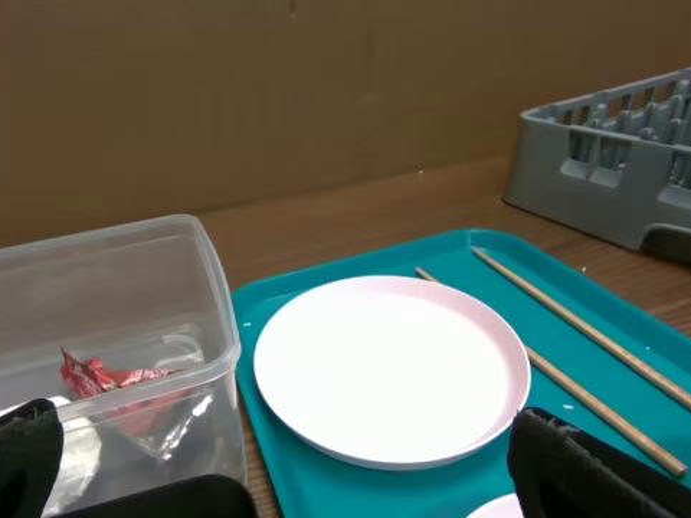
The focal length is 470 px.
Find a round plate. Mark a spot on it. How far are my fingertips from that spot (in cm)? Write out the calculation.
Where the fingertips would meet: at (281, 426), depth: about 9.5 cm
Round plate: at (393, 364), depth: about 34.1 cm
Ahead = object depth - fingertip depth = 34.1 - 9.5 = 24.6 cm
Right of the fingertips: about 7.9 cm
Down from the fingertips: about 4.2 cm
Straight-line distance = sqrt(ahead^2 + right^2 + down^2) = sqrt(24.6^2 + 7.9^2 + 4.2^2) = 26.2 cm
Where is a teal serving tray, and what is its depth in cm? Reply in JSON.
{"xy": [326, 488], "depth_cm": 26.7}
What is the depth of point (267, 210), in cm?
60.8
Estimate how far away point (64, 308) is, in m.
0.36
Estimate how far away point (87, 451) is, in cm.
25.8
